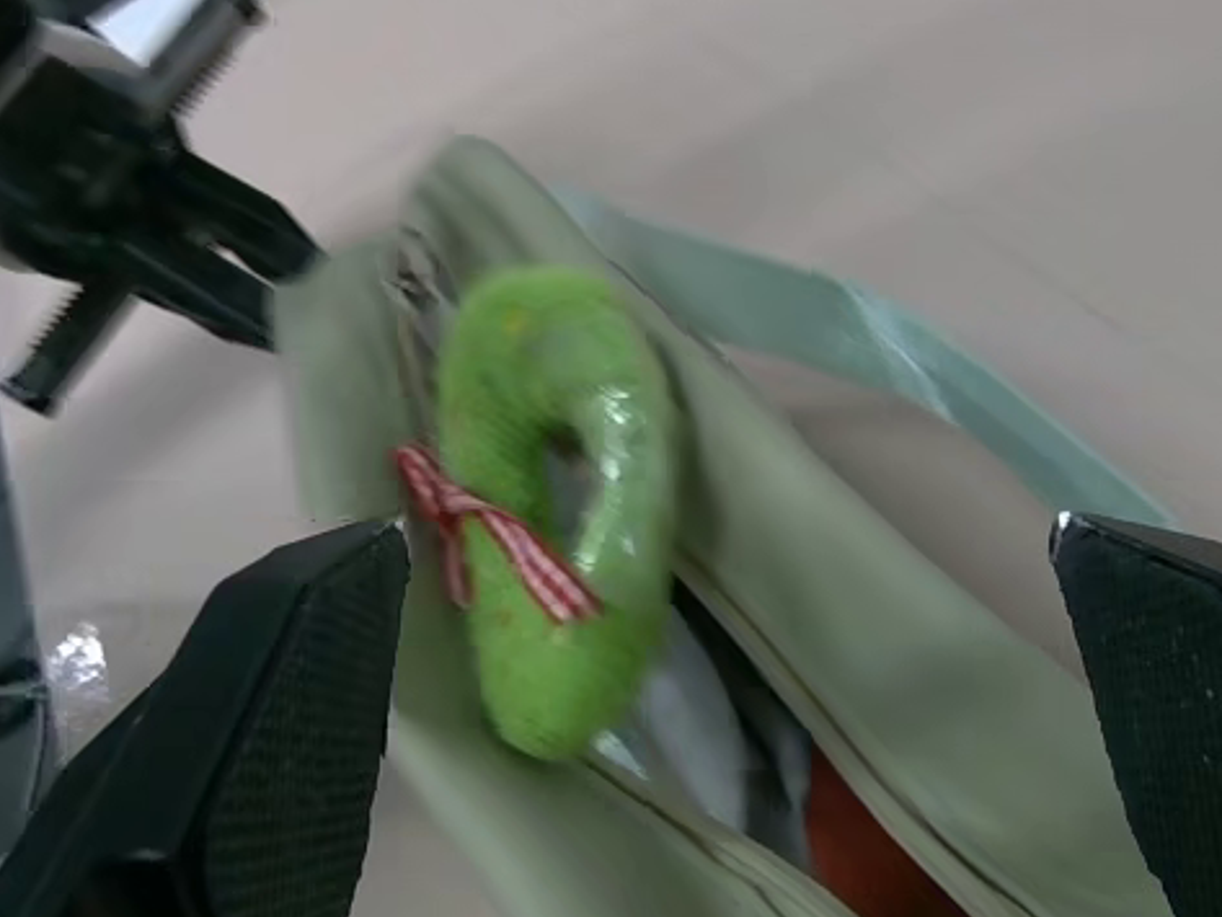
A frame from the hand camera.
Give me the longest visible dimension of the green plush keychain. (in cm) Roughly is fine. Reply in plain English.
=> Around 8 centimetres, longest side.
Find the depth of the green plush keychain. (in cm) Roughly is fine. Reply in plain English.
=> It's roughly 17 centimetres from the lens.
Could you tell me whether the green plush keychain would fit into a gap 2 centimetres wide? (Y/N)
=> N
